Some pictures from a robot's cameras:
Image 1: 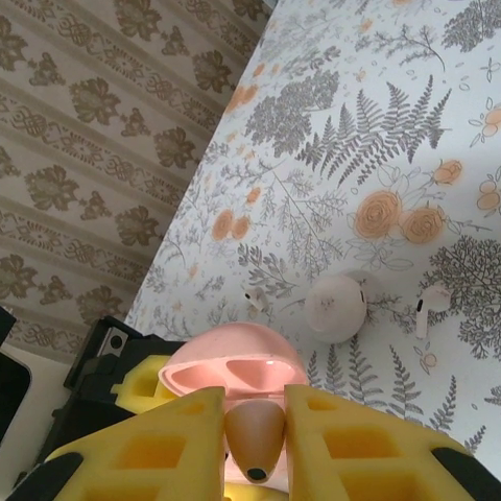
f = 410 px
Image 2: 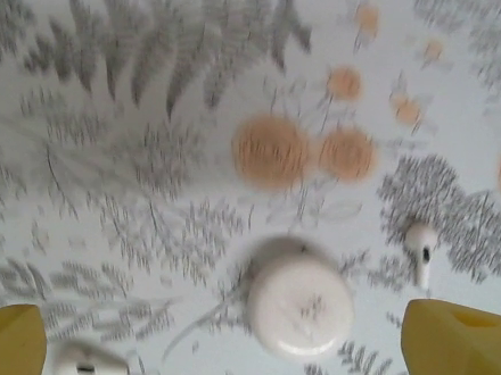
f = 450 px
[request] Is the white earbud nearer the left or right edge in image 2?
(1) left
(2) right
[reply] 1
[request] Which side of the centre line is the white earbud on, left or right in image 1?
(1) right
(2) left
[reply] 1
